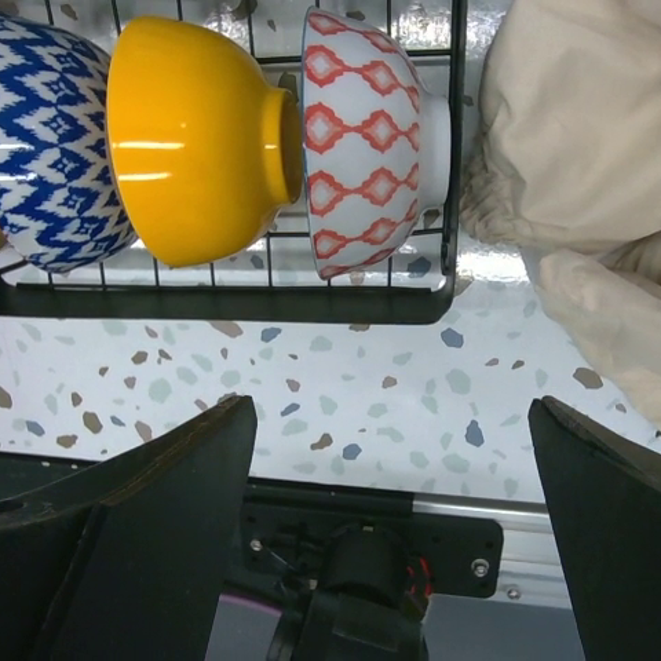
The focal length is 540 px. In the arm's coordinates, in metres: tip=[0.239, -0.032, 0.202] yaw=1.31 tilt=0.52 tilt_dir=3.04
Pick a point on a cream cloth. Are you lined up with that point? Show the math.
Cream cloth: pixel (618, 131)
Going straight down, the gripper lands at: (422, 254)
Gap right in the image ≈ 0.089 m
Gap up in the image ≈ 0.070 m
Image right, in the arm's axes = (cos(yaw), sin(yaw)) = (cos(1.31), sin(1.31)) = (0.258, 0.966)
Image up, in the arm's axes = (-sin(yaw), cos(yaw)) = (-0.966, 0.258)
Move = gap right · image right + gap up · image up = 0.089 · (0.258, 0.966) + 0.070 · (-0.966, 0.258) = (-0.045, 0.104) m
Target = tip + move = (0.239, -0.032) + (-0.045, 0.104) = (0.194, 0.072) m
Distance to move = √((-0.045)² + 0.104²) = 0.113 m
Lined up (within 0.02 m)? 0.113 ≥ 0.02, so no
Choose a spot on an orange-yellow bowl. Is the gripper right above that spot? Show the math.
Orange-yellow bowl: pixel (205, 138)
Going straight down, the gripper lands at: (422, 254)
Gap right in the image ≈ -0.081 m
Gap up in the image ≈ 0.068 m
Image right, in the arm's axes = (cos(yaw), sin(yaw)) = (cos(1.31), sin(1.31)) = (0.258, 0.966)
Image up, in the arm's axes = (-sin(yaw), cos(yaw)) = (-0.966, 0.258)
Move = gap right · image right + gap up · image up = -0.081 · (0.258, 0.966) + 0.068 · (-0.966, 0.258) = (-0.087, -0.061) m
Target = tip + move = (0.239, -0.032) + (-0.087, -0.061) = (0.152, -0.093) m
Distance to move = √((-0.087)² + (-0.061)²) = 0.106 m
Lined up (within 0.02 m)? 0.106 ≥ 0.02, so no
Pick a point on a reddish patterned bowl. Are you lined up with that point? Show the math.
Reddish patterned bowl: pixel (376, 130)
Going straight down, the gripper lands at: (422, 254)
Gap right in the image ≈ -0.013 m
Gap up in the image ≈ 0.071 m
Image right, in the arm's axes = (cos(yaw), sin(yaw)) = (cos(1.31), sin(1.31)) = (0.258, 0.966)
Image up, in the arm's axes = (-sin(yaw), cos(yaw)) = (-0.966, 0.258)
Move = gap right · image right + gap up · image up = -0.013 · (0.258, 0.966) + 0.071 · (-0.966, 0.258) = (-0.072, 0.006) m
Target = tip + move = (0.239, -0.032) + (-0.072, 0.006) = (0.167, -0.026) m
Distance to move = √((-0.072)² + 0.006²) = 0.072 m
Lined up (within 0.02 m)? 0.072 ≥ 0.02, so no
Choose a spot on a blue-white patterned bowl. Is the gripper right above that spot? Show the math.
Blue-white patterned bowl: pixel (33, 79)
Going straight down, the gripper lands at: (422, 254)
Gap right in the image ≈ -0.151 m
Gap up in the image ≈ 0.091 m
Image right, in the arm's axes = (cos(yaw), sin(yaw)) = (cos(1.31), sin(1.31)) = (0.258, 0.966)
Image up, in the arm's axes = (-sin(yaw), cos(yaw)) = (-0.966, 0.258)
Move = gap right · image right + gap up · image up = -0.151 · (0.258, 0.966) + 0.091 · (-0.966, 0.258) = (-0.127, -0.122) m
Target = tip + move = (0.239, -0.032) + (-0.127, -0.122) = (0.112, -0.154) m
Distance to move = √((-0.127)² + (-0.122)²) = 0.176 m
Lined up (within 0.02 m)? 0.176 ≥ 0.02, so no
